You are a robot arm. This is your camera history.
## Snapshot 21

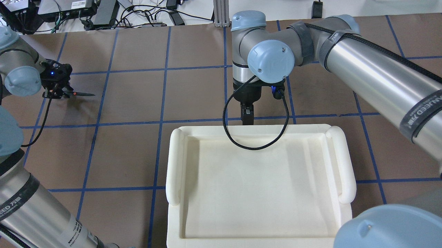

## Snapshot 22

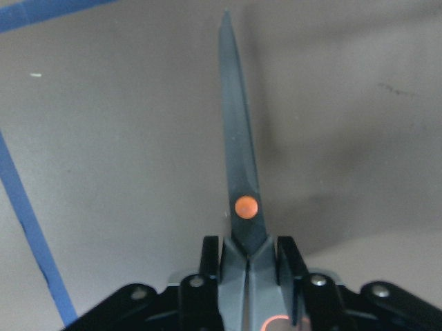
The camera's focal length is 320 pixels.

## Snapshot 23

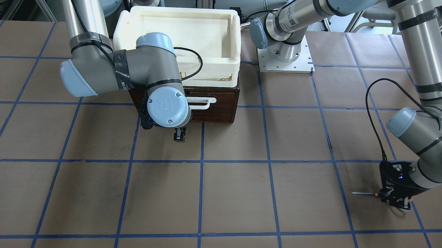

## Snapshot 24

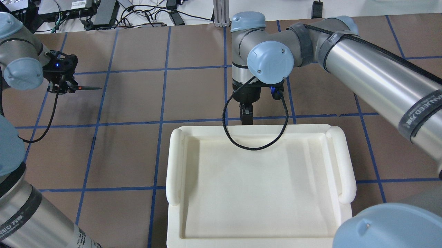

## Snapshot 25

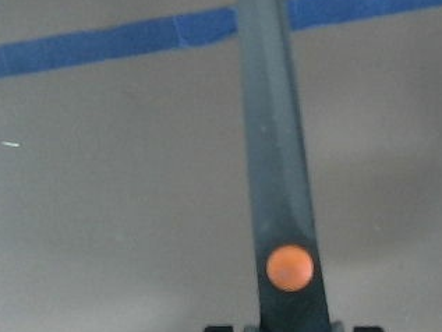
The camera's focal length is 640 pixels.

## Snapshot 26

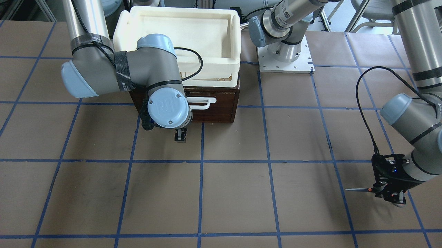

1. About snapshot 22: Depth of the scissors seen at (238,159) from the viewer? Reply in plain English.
Around 0.14 m.
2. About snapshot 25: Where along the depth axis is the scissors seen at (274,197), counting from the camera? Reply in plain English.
It's 0.14 m away.
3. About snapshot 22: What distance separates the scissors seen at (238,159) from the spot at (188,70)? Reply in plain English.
0.05 m or so.
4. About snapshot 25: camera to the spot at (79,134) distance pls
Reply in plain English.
It's about 0.21 m away.
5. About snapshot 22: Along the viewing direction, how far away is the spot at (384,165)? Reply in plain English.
Looks like 0.16 m.
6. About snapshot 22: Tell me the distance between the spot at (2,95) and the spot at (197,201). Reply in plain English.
Approximately 0.11 m.
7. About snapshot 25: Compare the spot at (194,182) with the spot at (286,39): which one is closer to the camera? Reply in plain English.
The closer one is the spot at (286,39).
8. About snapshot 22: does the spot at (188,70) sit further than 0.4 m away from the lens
nope
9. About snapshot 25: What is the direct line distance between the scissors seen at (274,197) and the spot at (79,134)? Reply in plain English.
That's roughly 0.09 m.
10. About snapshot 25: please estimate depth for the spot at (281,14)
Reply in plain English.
It's 0.14 m away.
